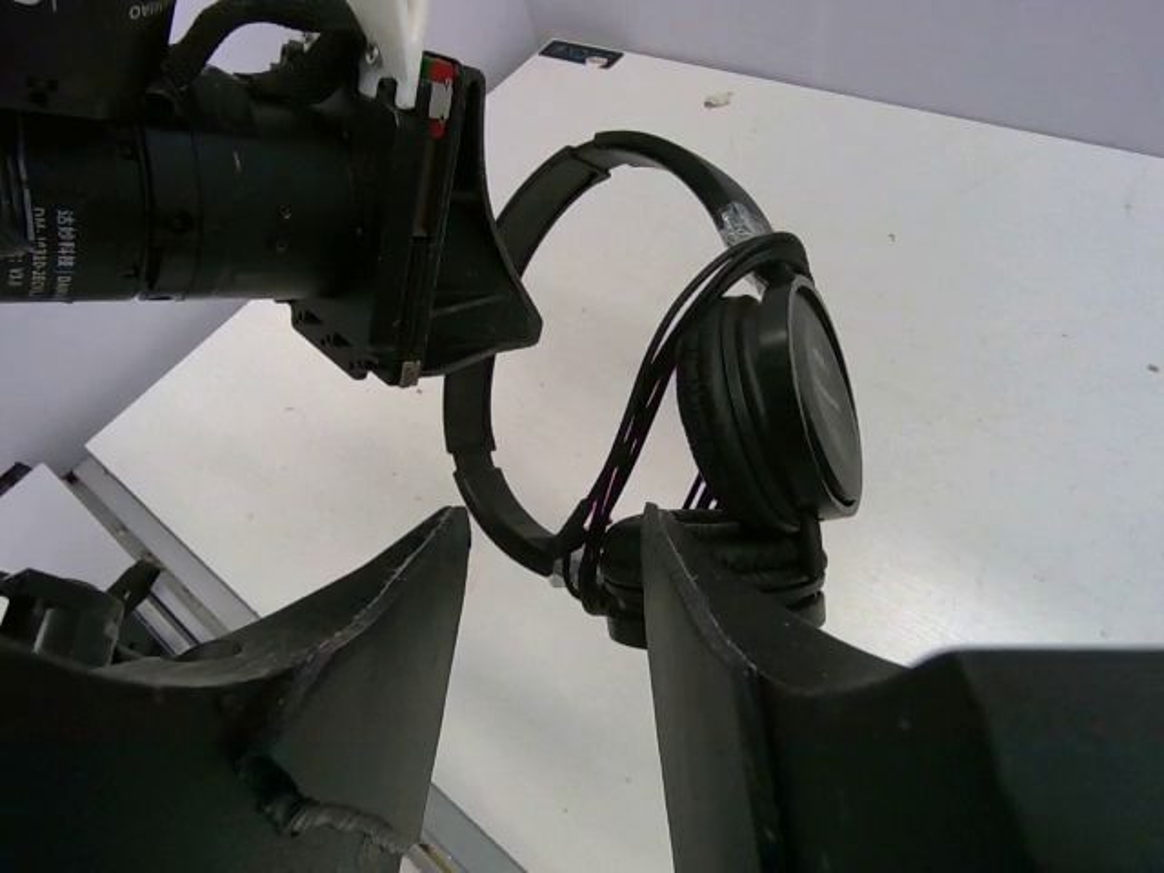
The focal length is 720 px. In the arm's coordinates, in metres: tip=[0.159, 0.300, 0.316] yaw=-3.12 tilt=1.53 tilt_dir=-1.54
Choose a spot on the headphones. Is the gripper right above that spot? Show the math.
Headphones: pixel (757, 364)
Going straight down, the gripper lands at: (693, 800)
Error right in the image ~ 0.048 m
Error up in the image ~ 0.052 m
Image right, in the arm's axes = (cos(yaw), sin(yaw)) = (cos(-3.12), sin(-3.12)) = (-1.000, -0.022)
Image up, in the arm's axes = (-sin(yaw), cos(yaw)) = (0.022, -1.000)
Move = error right * image right + error up * image up = 0.048 * (-1.000, -0.022) + 0.052 * (0.022, -1.000) = (-0.047, -0.053) m
New position = tip + move = (0.159, 0.300) + (-0.047, -0.053) = (0.112, 0.247) m
Distance to move = sqrt((-0.047)**2 + (-0.053)**2) = 0.071 m
Lined up (within 0.02 m)? 0.071 >= 0.02, so no
